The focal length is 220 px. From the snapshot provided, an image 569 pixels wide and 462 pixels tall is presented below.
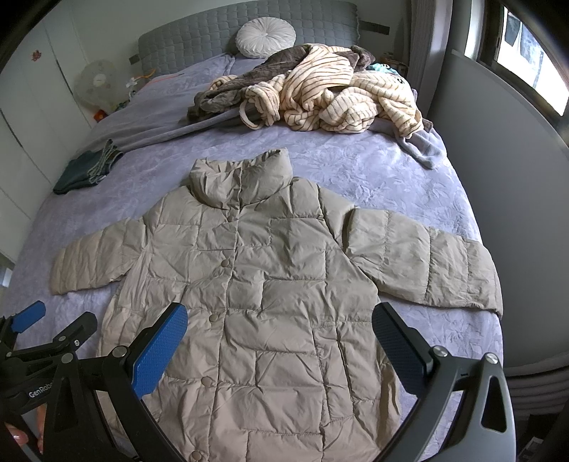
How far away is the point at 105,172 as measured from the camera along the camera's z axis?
0.589 m

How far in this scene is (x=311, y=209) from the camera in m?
0.392

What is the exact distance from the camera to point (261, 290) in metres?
0.331

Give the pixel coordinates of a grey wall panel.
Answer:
[504,198]

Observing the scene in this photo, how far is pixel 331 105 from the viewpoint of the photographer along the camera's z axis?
0.482 meters

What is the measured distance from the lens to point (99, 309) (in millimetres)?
346

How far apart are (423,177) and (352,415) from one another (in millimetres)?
510

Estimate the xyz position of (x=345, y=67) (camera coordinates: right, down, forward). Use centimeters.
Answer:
(19.4, -52.2, 47.3)

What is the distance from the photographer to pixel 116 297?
0.353 metres

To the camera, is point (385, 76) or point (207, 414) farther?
point (385, 76)

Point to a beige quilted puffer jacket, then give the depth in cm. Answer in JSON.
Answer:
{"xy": [270, 284], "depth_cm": 33.3}

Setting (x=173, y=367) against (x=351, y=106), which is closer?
(x=173, y=367)

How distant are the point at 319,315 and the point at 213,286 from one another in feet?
0.550

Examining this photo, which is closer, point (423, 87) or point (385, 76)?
point (385, 76)

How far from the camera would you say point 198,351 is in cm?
26.4

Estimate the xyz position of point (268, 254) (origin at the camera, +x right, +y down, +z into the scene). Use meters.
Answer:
(-0.020, 0.020, 0.369)

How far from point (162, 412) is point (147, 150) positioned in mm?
762

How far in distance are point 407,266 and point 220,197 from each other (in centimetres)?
36.9

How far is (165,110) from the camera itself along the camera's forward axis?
0.740 metres
